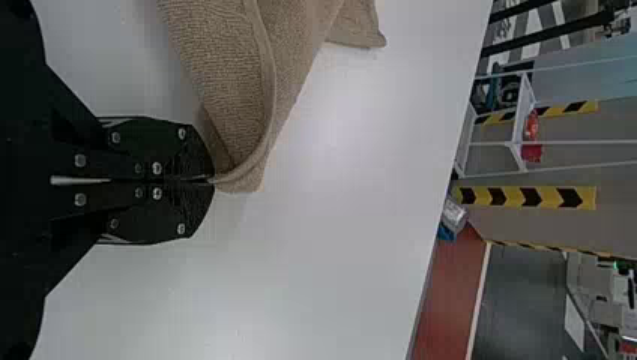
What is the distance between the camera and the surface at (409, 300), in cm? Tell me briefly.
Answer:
39.7 cm, roughly.
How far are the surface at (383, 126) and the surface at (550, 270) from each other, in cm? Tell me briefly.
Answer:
~535.2 cm
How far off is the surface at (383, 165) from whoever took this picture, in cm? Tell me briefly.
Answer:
Approximately 37.0 cm.
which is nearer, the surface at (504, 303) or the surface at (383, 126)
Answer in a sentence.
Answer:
The closer one is the surface at (383, 126).
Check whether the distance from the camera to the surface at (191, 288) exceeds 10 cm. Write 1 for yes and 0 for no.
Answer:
1
